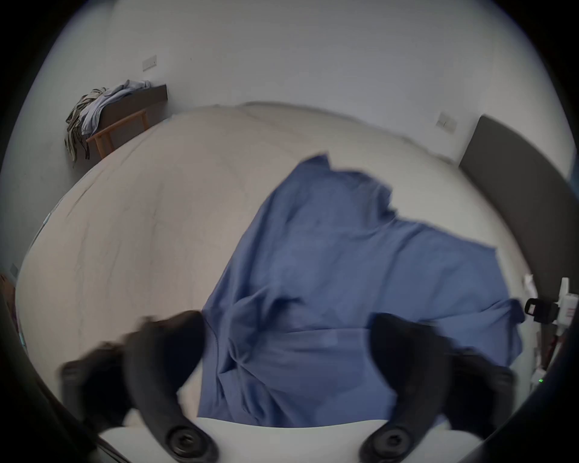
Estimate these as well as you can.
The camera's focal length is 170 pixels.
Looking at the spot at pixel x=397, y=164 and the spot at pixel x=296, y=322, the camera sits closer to the spot at pixel x=296, y=322.
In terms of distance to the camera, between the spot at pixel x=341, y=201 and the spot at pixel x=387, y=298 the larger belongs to the spot at pixel x=341, y=201.
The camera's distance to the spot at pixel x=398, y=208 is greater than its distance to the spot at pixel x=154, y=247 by 13 cm.
